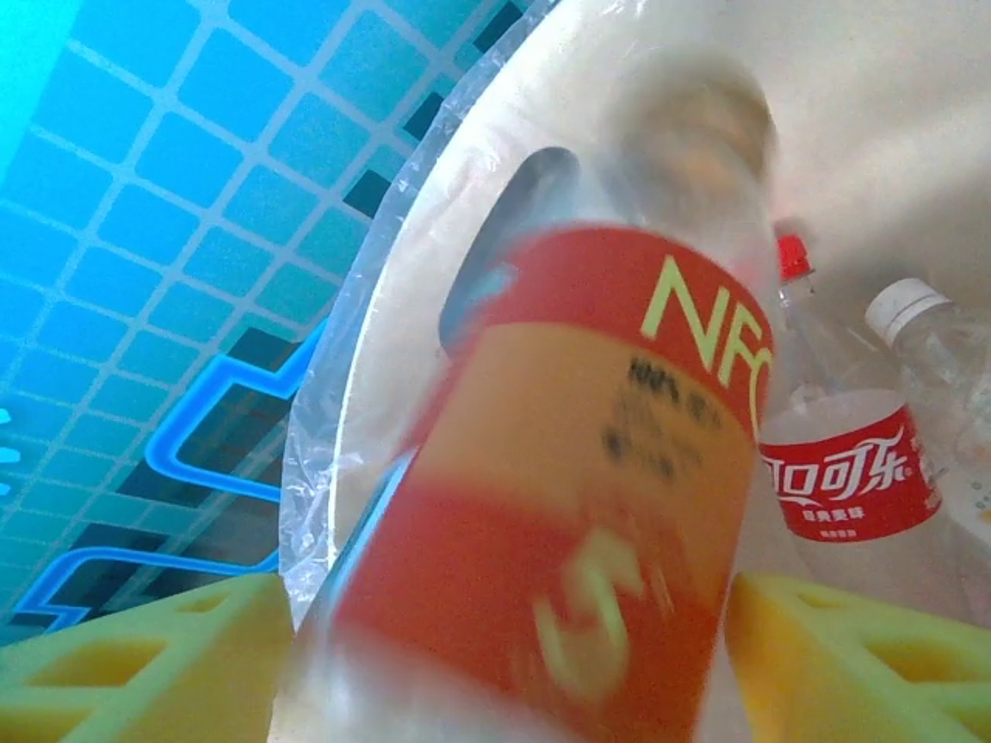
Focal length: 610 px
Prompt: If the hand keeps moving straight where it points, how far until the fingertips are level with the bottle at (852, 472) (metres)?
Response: 0.129

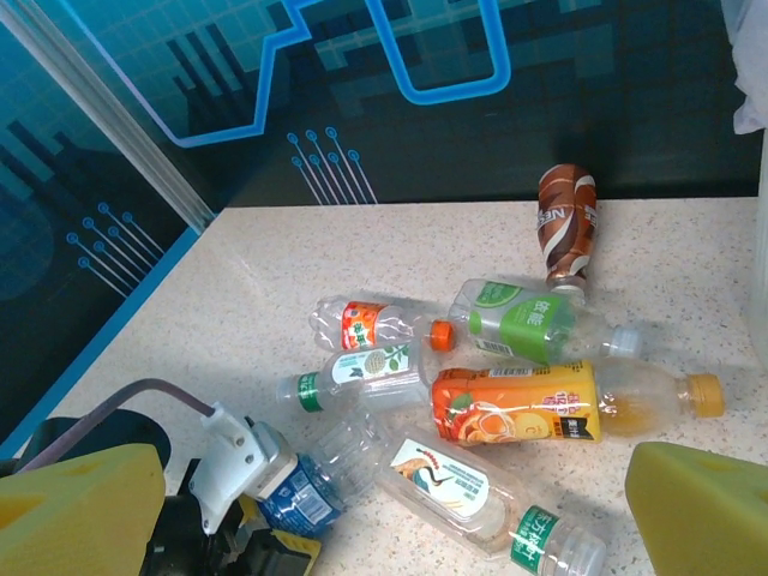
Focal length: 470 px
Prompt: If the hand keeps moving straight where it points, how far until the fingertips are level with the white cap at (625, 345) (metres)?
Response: 0.243

